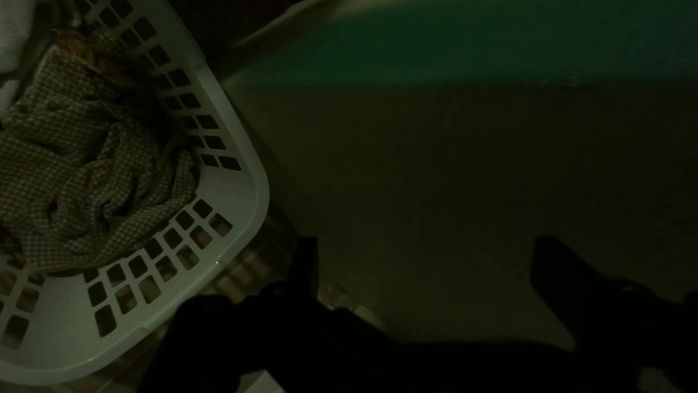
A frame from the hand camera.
Determine whether pixel (603, 91) is located at a distance greater than 7 centimeters from the camera. -> yes
Determine whether pixel (393, 319) is located at a distance greater than 200 centimeters from the camera. -> no
Determine whether pixel (567, 228) is located at a distance greater than 10 centimeters from the camera. -> yes
Determine whether pixel (17, 236) is located at a distance greater than 90 centimeters from the camera. -> no
Determine whether pixel (299, 170) is located at a distance greater than 100 centimeters from the camera. -> no
Determine whether pixel (49, 93) is located at a distance greater than 20 centimeters from the camera. -> yes
Say the depth of pixel (319, 190). -> ~50.4 centimeters
